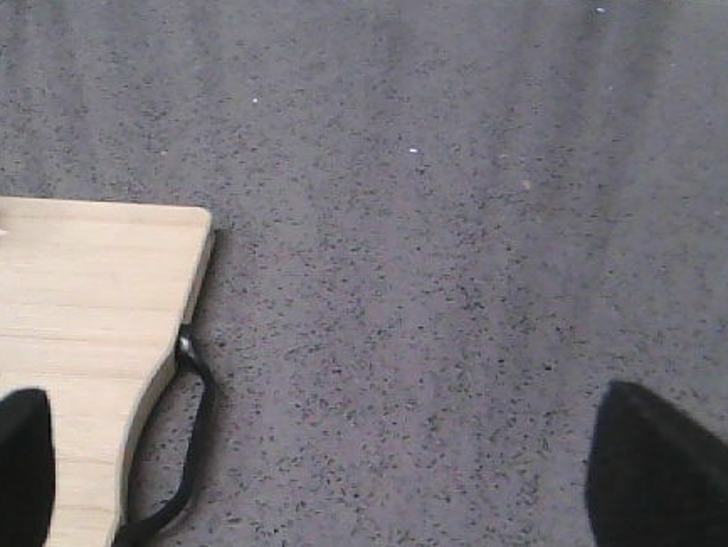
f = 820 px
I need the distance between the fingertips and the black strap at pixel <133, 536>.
8.0 in.

